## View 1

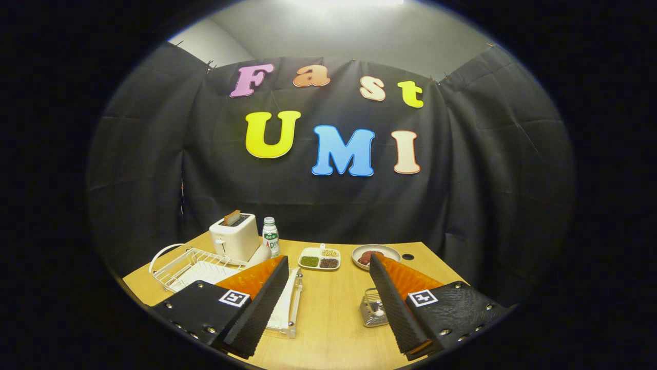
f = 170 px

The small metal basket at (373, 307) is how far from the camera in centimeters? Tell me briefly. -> 24 cm or so.
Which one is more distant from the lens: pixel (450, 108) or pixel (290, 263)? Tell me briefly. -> Pixel (450, 108) is farther.
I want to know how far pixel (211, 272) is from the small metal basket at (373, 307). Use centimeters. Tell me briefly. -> Best guess: 47 cm.
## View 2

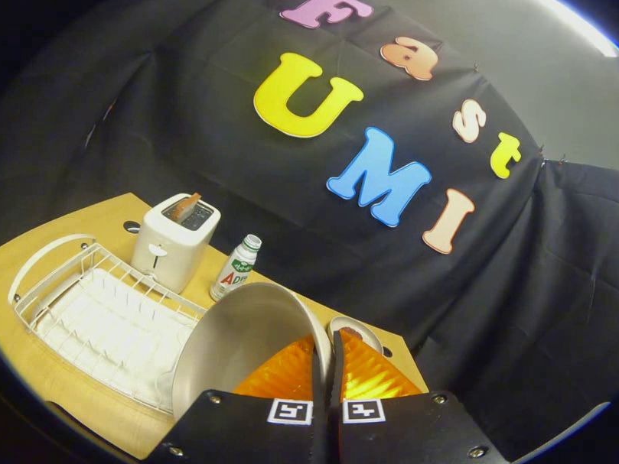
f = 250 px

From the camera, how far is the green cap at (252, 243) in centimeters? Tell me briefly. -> Its depth is about 47 cm.
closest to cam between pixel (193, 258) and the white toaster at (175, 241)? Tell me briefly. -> Looks like the white toaster at (175, 241).
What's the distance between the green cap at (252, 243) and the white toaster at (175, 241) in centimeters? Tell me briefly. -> Around 15 cm, point to point.
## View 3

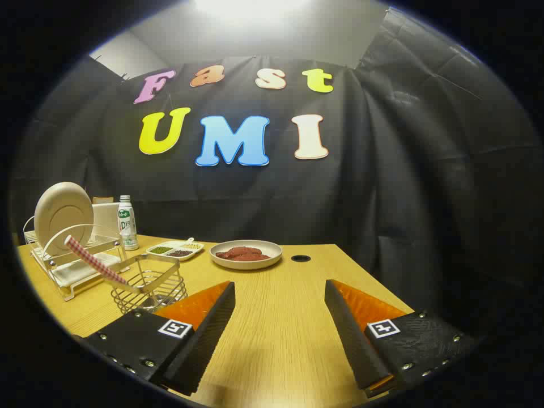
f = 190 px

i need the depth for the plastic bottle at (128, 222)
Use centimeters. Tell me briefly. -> Looks like 47 cm.
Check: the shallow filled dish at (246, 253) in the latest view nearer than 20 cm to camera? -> no
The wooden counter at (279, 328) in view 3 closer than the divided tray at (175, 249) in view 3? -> yes
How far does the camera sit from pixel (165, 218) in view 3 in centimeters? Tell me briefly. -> 76 cm from the camera.
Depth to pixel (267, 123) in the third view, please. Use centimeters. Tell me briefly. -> I'd say 84 cm.
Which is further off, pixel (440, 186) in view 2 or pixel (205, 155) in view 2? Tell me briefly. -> Probably pixel (440, 186) in view 2.
